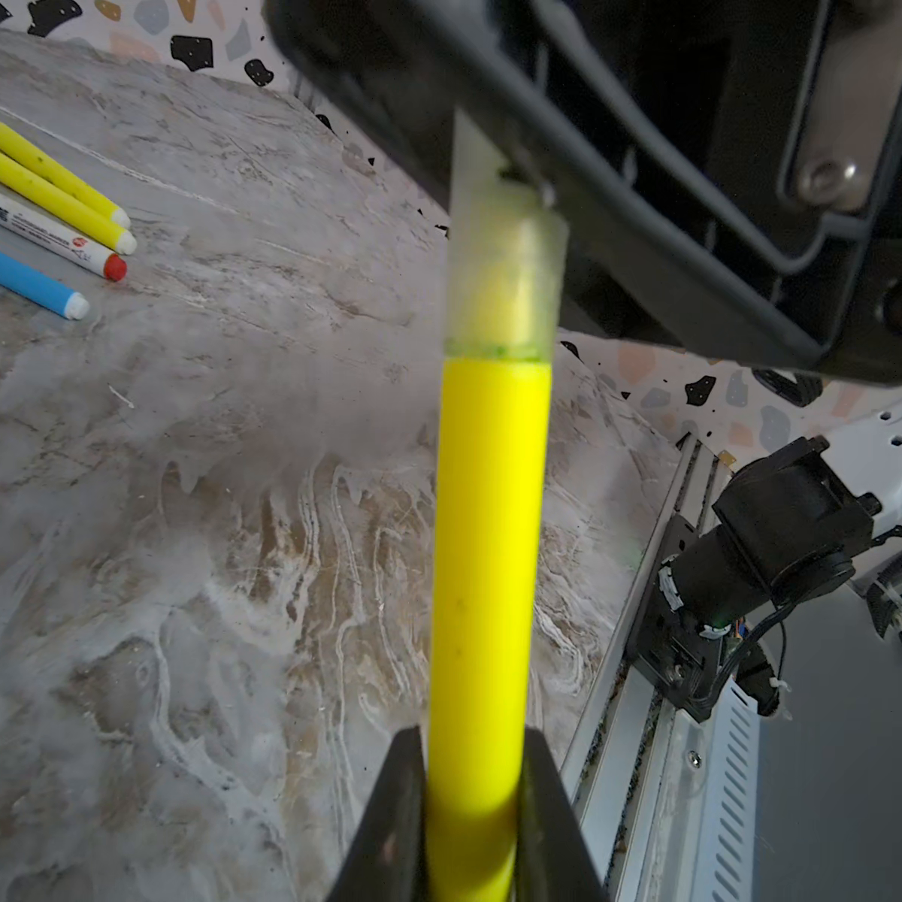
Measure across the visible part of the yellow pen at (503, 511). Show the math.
True span ≈ 1.3 cm
Opposite edges: (436, 508), (541, 514)
Span in the image = √((541 - 436)² + (514 - 508)²) = 105 px
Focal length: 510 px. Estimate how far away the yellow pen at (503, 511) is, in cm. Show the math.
Depth = focal length × true span / span in the image = 510 × 1.3 / 105 = 6.3 cm
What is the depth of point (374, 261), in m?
0.53
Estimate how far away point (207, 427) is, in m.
0.30
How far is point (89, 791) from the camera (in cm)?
18.0
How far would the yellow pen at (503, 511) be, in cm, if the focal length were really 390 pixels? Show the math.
Depth = focal length × true span / span in the image = 390 × 1.3 / 105 = 4.8 cm
